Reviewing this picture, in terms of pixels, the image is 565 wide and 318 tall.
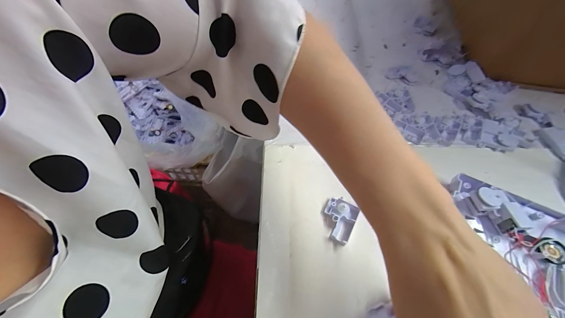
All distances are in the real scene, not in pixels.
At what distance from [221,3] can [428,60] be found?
1.350 ft

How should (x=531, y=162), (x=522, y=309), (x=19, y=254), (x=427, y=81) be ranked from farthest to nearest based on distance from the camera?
(x=427, y=81) > (x=531, y=162) > (x=19, y=254) > (x=522, y=309)

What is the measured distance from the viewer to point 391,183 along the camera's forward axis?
0.155m

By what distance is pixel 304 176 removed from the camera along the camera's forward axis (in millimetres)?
312

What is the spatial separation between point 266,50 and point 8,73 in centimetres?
15.6

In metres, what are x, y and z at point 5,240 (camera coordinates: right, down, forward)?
(-0.186, 0.054, 0.166)

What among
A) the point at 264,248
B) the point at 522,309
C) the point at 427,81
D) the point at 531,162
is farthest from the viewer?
the point at 427,81

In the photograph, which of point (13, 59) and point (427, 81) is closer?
point (13, 59)

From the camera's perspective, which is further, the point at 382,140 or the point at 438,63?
the point at 438,63

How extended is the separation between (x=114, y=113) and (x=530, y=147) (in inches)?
19.75

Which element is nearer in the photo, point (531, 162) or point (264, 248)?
point (264, 248)

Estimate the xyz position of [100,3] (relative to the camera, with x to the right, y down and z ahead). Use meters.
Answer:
(-0.119, -0.101, 0.161)

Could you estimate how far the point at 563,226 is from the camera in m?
0.257

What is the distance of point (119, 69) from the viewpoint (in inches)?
8.18

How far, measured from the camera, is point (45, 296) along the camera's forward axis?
190 millimetres

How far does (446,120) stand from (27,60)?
439 millimetres

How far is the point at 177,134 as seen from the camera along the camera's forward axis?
38.30 inches

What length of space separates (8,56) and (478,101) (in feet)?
1.664

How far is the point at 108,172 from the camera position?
190 mm

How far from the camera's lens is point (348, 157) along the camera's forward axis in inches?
6.55

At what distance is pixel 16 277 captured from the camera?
0.560ft

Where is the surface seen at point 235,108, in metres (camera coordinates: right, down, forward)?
(-0.049, -0.052, 0.259)

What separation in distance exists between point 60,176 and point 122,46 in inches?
4.06
